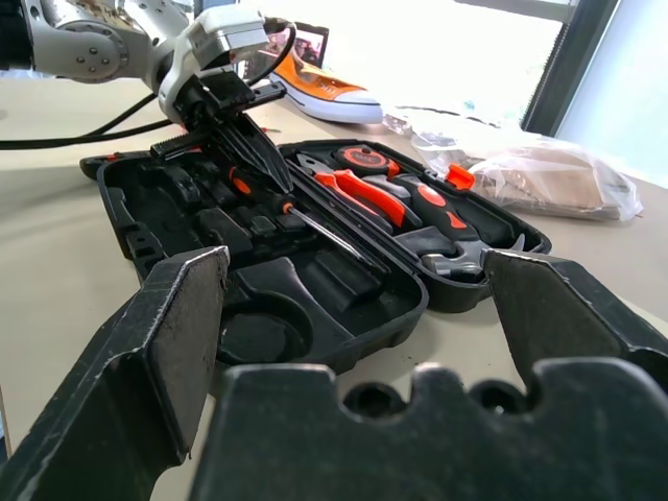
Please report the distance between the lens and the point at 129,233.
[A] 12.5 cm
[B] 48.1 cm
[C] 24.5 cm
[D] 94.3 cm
C
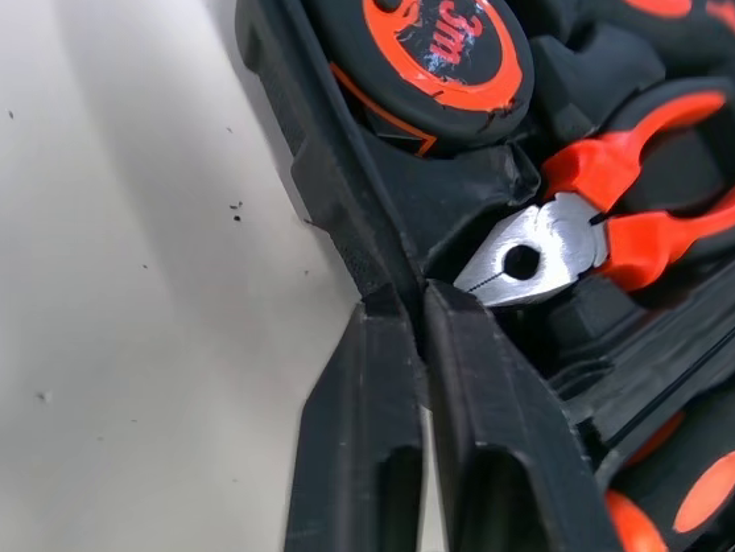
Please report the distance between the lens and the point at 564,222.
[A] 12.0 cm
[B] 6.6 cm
A
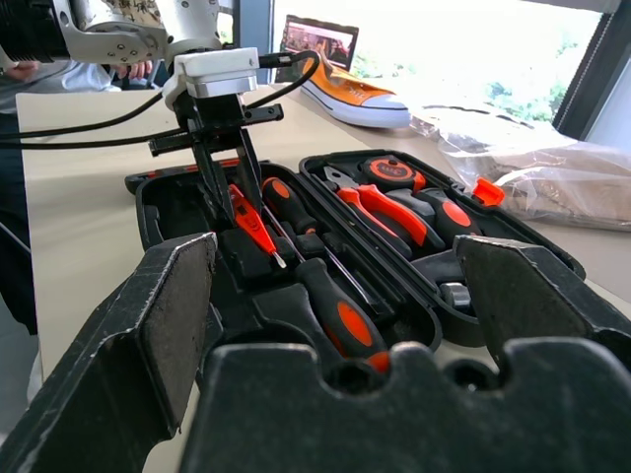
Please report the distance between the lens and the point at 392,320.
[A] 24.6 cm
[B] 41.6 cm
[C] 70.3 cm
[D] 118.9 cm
A
